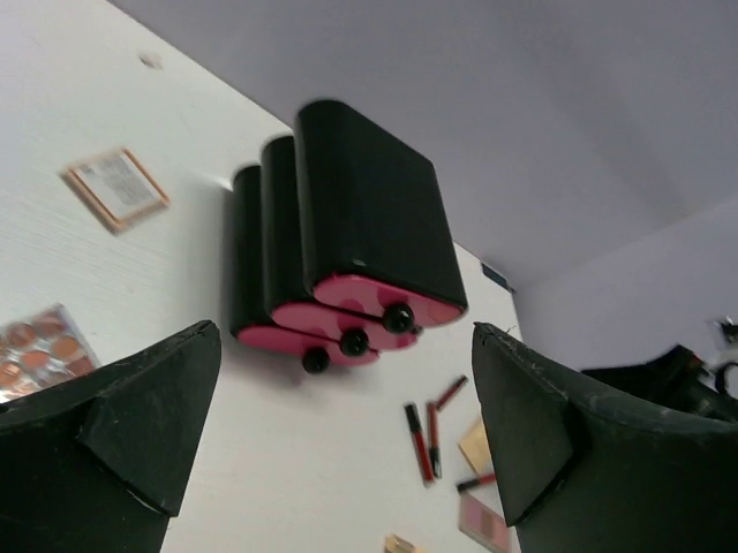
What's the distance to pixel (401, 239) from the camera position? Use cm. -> 41.5cm
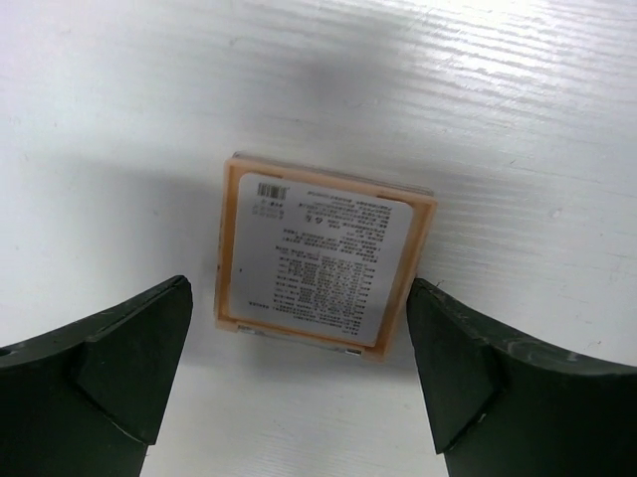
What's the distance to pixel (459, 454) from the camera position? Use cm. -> 9.6cm
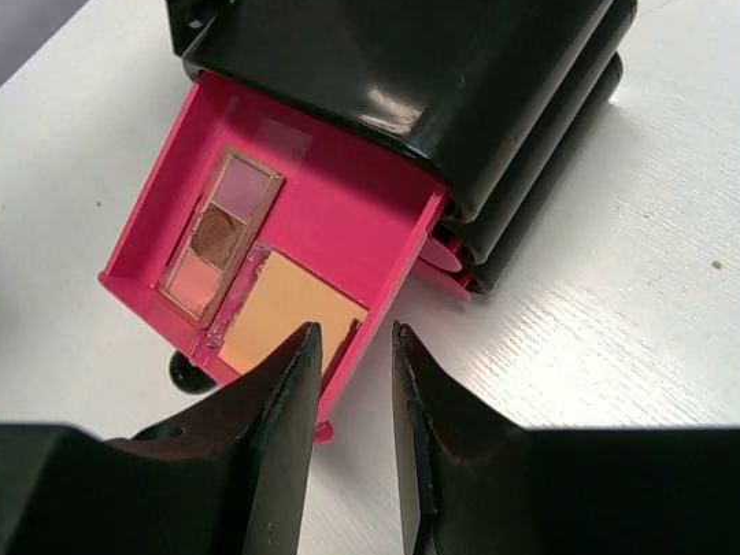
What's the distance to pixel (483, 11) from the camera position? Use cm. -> 24.8cm
